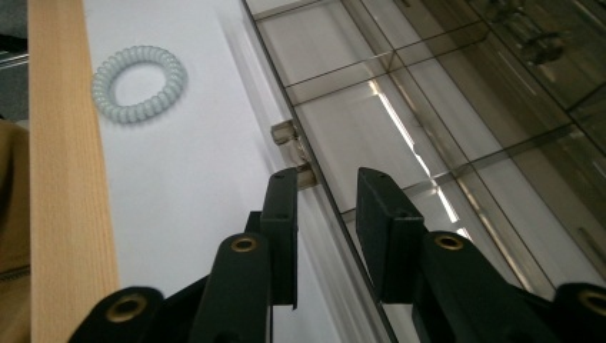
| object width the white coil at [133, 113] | 51 millimeters |
